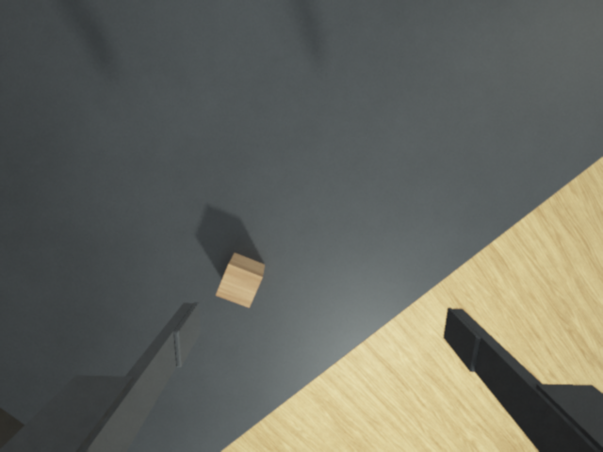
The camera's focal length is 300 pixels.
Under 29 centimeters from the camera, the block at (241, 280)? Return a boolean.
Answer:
true
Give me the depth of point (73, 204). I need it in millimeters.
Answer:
Depth: 166 millimeters.
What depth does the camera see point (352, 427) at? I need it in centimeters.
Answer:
Somewhere near 114.1 centimeters.
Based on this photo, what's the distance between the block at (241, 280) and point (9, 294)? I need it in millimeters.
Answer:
roughly 140 millimeters
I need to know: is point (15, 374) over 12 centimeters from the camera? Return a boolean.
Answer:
true
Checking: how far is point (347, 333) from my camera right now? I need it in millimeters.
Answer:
Approximately 194 millimeters.
